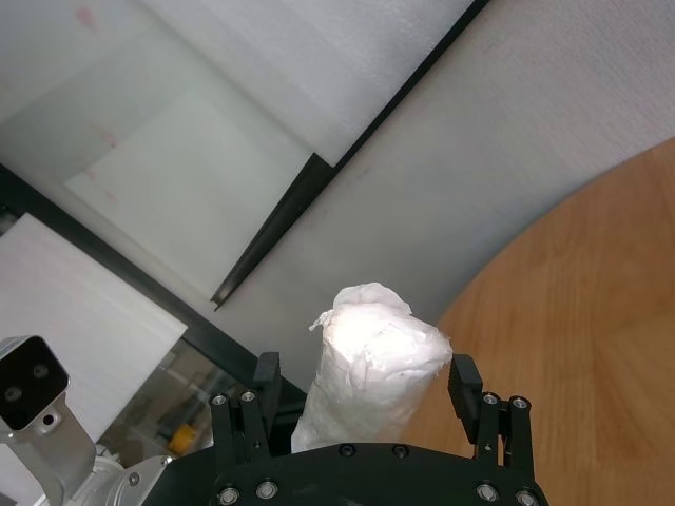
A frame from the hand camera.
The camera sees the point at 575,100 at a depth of 45.4cm.
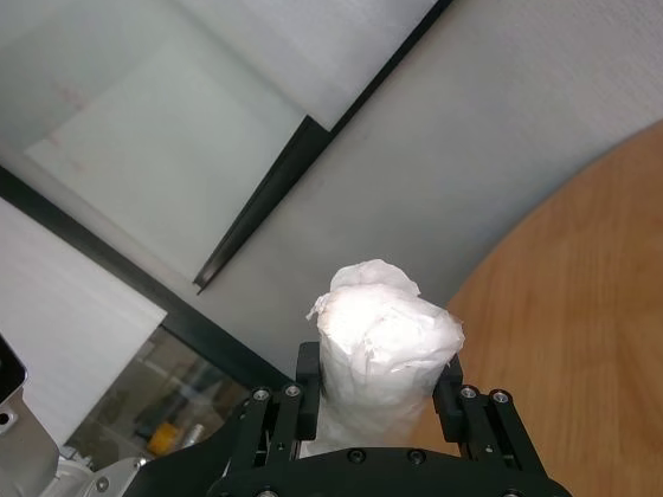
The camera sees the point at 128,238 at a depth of 189.8cm.
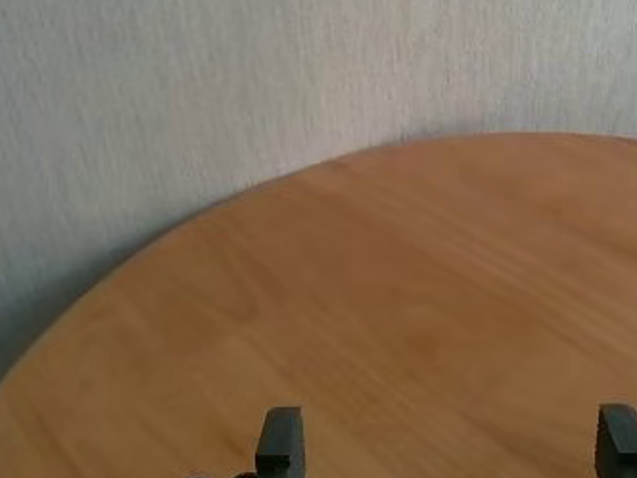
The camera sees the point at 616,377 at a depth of 37.5cm.
